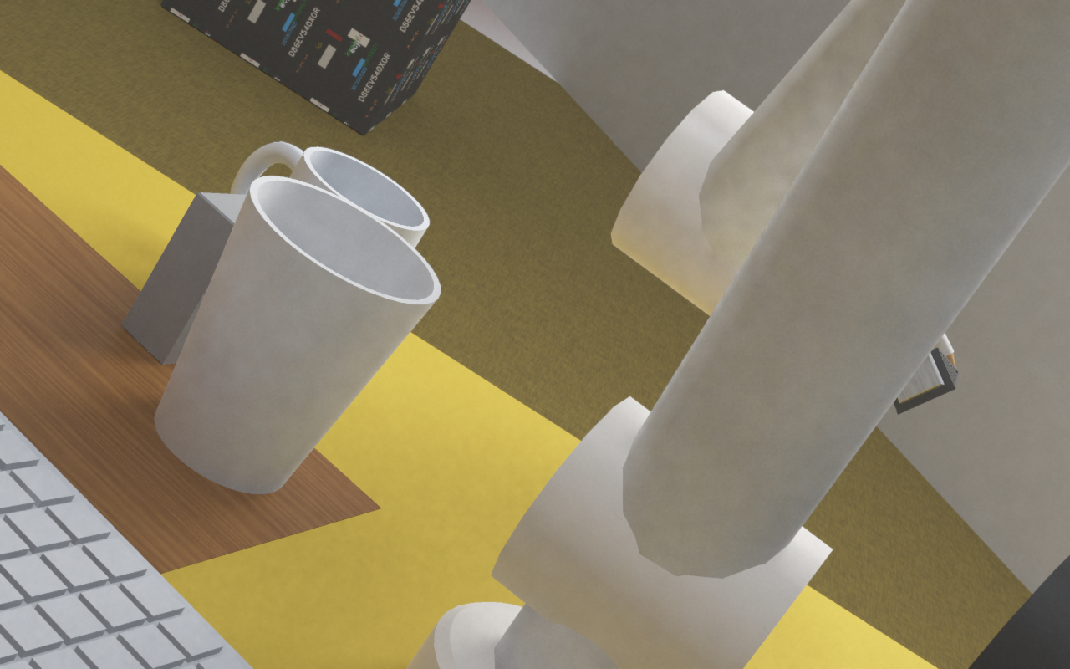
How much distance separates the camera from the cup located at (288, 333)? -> 68.1 cm.
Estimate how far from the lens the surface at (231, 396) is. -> 69.6 cm.
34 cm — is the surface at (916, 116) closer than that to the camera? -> Nope.
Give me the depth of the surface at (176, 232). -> 76.4 cm.
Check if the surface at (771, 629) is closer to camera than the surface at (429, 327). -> Yep.
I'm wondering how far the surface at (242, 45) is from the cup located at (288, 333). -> 306.4 cm.
